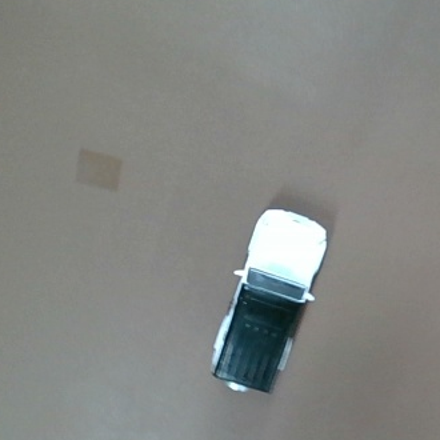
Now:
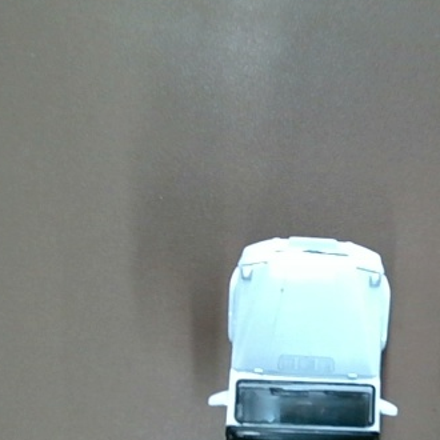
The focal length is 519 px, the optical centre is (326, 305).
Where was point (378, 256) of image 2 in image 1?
[324, 231]
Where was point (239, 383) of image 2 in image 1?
[250, 268]
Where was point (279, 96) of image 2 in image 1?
[300, 143]
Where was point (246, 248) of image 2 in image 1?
[267, 210]
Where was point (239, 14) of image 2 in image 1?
[292, 100]
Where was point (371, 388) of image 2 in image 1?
[304, 287]
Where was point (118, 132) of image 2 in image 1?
[220, 137]
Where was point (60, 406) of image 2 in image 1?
[153, 258]
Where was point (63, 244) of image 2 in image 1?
[178, 181]
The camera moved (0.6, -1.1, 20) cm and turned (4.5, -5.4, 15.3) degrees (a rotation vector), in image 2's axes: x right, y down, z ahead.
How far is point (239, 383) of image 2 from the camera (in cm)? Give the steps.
Same point in image 1: (250, 268)
Lens distortion: small
With the camera's turn undone = (250, 268) rotated by (-4.5, 5.4, -15.3) degrees = (297, 323)
Shift in y = 323 - 383 = -60 px
Pixels from centre = 323 - 305 = 18 px
Depth = (focal length · move down - pixels from centre · move ahead) / shift = (519 · (-1.1) - 18 · 20) / (-60) = (-570.9 - 360) / (-60) = -930.9 / (-60) = 15.5 cm
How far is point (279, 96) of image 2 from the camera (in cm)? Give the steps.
Same point in image 1: (300, 143)
Lens distortion: small
With the camera's turn undone = (300, 143) rotated by (-4.5, 5.4, -15.3) degrees = (313, 193)
Shift in y = 193 - 96 = 97 px
Pixels from centre = 193 - 305 = -112 px
Depth = (focal length · move down - pixels from centre · move ahead) / shift = (519 · (-1.1) - (-112) · 20) / 97 = (-570.9 - (-2240)) / 97 = 1669.1 / 97 = 17.2 cm
